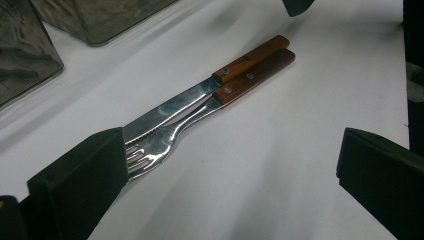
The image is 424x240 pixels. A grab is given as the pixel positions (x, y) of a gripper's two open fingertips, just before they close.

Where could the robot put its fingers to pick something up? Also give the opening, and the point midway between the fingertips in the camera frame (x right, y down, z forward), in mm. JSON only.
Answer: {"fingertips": [[229, 58], [274, 90]], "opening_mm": 53, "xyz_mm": [34, -42, 193]}

